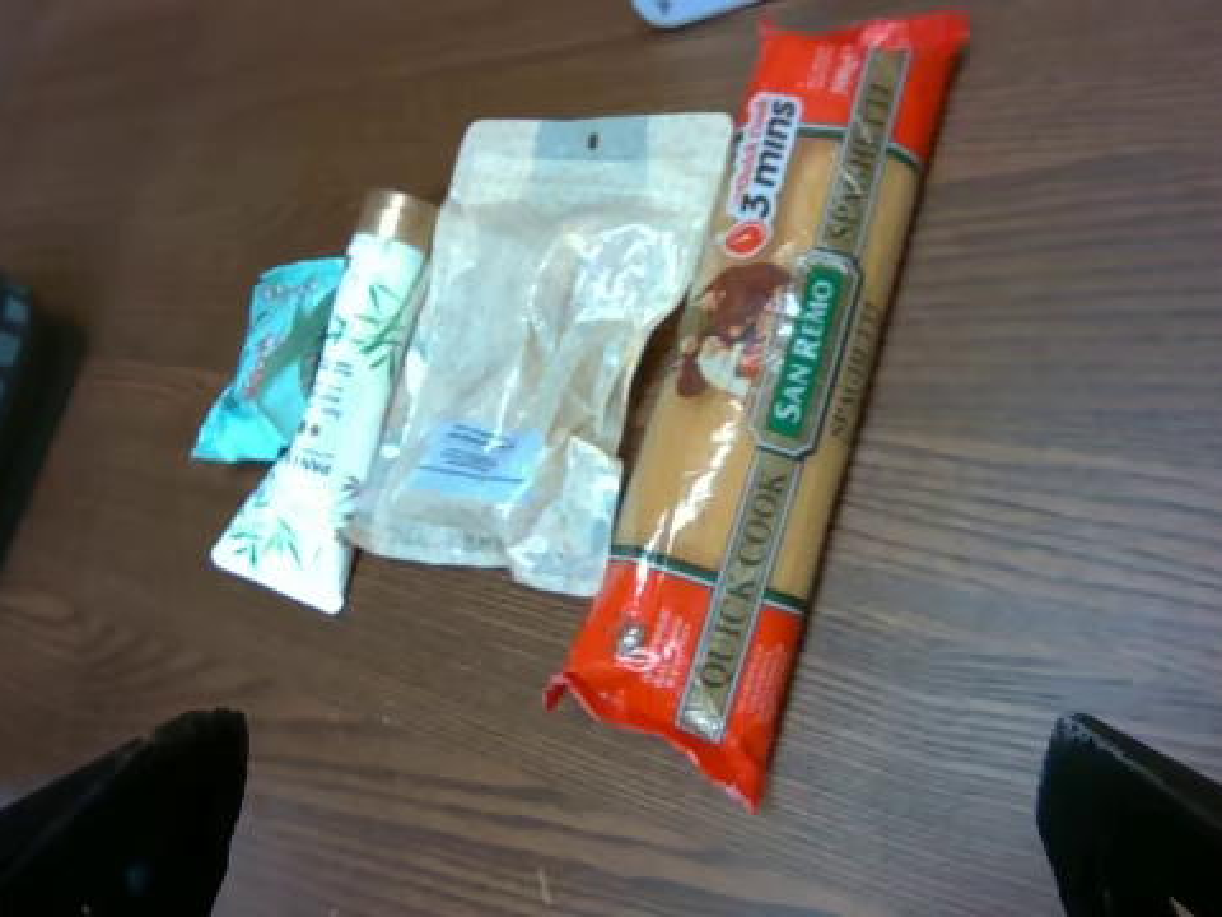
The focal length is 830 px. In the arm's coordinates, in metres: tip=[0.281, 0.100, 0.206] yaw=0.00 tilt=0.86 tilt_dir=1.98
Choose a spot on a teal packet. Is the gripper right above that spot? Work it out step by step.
Teal packet: pixel (255, 411)
Where the gripper would land: (903, 752)
Gap right in the image ≈ -0.309 m
Gap up in the image ≈ 0.166 m
Image right, in the arm's axes = (cos(yaw), sin(yaw)) = (cos(0.00), sin(0.00)) = (1.000, 0.000)
Image up, in the arm's axes = (-sin(yaw), cos(yaw)) = (0.000, 1.000)
Move = gap right × image right + gap up × image up = -0.309 × (1.000, 0.000) + 0.166 × (0.000, 1.000) = (-0.309, 0.166) m
New position = tip + move = (0.281, 0.100) + (-0.309, 0.166) = (-0.028, 0.266) m
Distance to move = √((-0.309)² + 0.166²) = 0.351 m
Lined up (within 0.02 m)? 0.351 ≥ 0.02, so no
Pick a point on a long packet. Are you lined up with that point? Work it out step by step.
Long packet: pixel (675, 673)
Where the gripper would land: (903, 752)
Gap right in the image ≈ -0.069 m
Gap up in the image ≈ 0.026 m
Image right, in the arm's axes = (cos(yaw), sin(yaw)) = (cos(0.00), sin(0.00)) = (1.000, 0.000)
Image up, in the arm's axes = (-sin(yaw), cos(yaw)) = (0.000, 1.000)
Move = gap right × image right + gap up × image up = -0.069 × (1.000, 0.000) + 0.026 × (0.000, 1.000) = (-0.069, 0.026) m
New position = tip + move = (0.281, 0.100) + (-0.069, 0.026) = (0.212, 0.126) m
Distance to move = √((-0.069)² + 0.026²) = 0.074 m
Lined up (within 0.02 m)? 0.074 ≥ 0.02, so no
